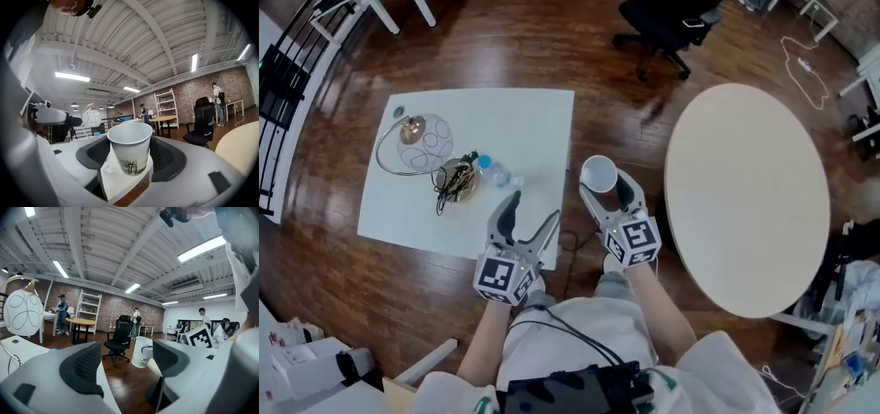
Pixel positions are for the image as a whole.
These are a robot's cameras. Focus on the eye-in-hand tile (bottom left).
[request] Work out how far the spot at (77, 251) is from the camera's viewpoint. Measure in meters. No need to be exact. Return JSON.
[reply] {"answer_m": 1.24}
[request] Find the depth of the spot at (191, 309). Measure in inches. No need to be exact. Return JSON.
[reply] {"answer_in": 165}
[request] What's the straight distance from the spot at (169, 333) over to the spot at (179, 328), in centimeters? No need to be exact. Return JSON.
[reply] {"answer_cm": 204}
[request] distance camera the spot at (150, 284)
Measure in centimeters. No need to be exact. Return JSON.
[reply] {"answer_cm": 334}
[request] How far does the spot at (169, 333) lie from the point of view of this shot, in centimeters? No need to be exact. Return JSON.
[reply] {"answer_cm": 542}
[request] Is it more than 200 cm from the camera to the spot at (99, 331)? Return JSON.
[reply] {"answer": true}
